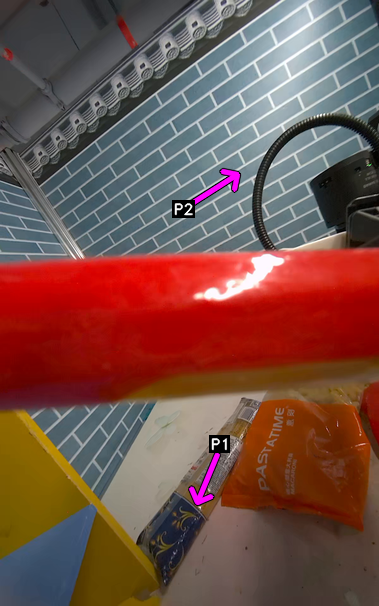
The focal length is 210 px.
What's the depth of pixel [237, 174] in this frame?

25.4 inches

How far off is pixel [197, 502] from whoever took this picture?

12.2 inches

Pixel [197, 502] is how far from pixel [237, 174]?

30.6 inches

